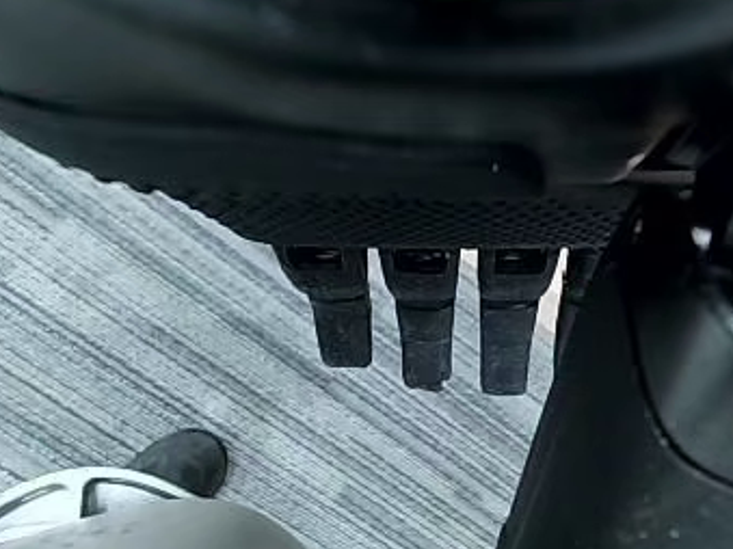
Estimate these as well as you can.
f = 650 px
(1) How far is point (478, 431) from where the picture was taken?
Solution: roughly 61.9 centimeters
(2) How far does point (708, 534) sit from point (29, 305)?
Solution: roughly 60.3 centimeters
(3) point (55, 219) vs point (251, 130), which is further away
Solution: point (55, 219)
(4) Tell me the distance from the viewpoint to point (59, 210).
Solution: roughly 60.0 centimeters
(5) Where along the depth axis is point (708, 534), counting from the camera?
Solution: roughly 4.9 centimeters
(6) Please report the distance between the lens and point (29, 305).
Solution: roughly 57.8 centimeters
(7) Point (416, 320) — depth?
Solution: roughly 17.0 centimeters
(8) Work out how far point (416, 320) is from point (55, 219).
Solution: roughly 50.2 centimeters
